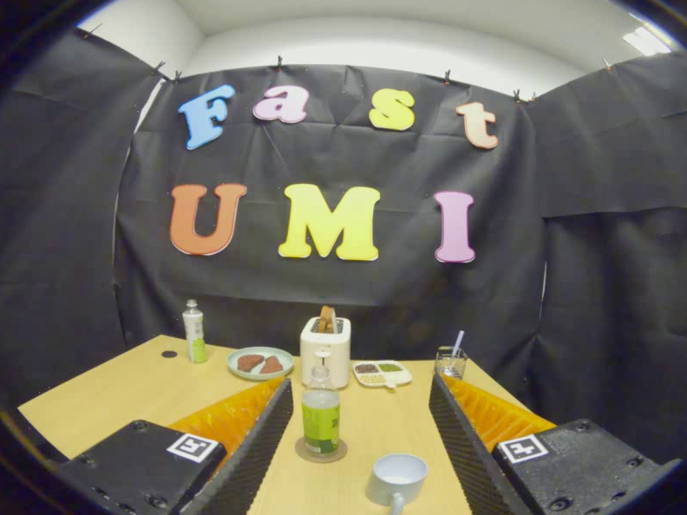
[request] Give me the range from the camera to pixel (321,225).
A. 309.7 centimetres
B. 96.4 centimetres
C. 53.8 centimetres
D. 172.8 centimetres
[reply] B
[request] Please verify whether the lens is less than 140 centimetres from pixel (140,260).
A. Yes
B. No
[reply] A
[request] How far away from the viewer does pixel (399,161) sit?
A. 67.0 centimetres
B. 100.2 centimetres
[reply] B
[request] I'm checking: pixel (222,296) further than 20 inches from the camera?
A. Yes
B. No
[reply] A
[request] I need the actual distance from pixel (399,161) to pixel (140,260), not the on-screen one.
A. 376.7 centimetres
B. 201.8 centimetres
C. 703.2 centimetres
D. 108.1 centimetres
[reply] D
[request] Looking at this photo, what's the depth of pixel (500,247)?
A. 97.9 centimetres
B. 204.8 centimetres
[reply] A
